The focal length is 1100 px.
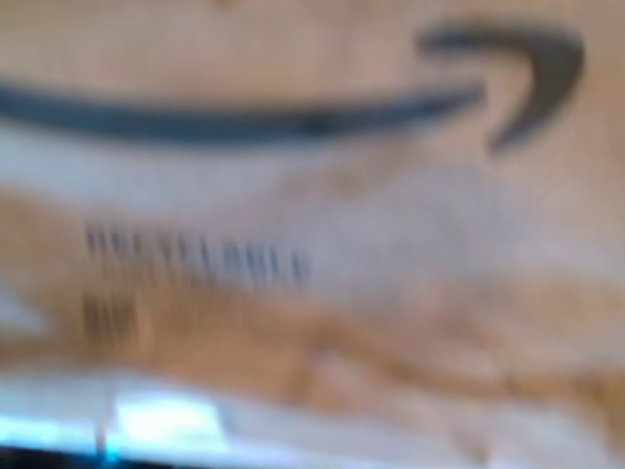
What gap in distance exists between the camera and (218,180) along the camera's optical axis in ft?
1.396

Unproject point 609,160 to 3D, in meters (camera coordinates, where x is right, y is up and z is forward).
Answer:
(0.105, 0.026, 0.385)

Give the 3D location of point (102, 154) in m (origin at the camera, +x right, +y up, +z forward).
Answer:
(-0.081, 0.031, 0.428)

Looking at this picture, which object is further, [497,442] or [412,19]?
[497,442]

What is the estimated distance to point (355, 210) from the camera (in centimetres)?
42.4

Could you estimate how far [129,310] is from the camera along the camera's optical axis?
1.621 feet

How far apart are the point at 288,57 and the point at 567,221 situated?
0.400ft

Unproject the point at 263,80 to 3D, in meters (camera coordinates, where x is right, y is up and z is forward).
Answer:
(-0.017, 0.054, 0.387)

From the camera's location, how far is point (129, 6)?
37.5cm

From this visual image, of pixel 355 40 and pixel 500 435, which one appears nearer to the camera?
pixel 355 40

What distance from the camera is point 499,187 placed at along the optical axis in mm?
403

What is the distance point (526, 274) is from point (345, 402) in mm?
119

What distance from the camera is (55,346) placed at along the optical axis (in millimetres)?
524

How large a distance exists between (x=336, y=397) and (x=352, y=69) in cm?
18.5

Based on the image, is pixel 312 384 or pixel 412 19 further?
pixel 312 384

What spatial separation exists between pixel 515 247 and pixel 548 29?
10.1 centimetres

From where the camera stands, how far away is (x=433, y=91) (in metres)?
0.376

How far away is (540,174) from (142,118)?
14.8 cm

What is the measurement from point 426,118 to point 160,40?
0.316 ft

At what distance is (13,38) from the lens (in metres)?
0.395

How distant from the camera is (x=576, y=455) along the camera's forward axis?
1.655 feet
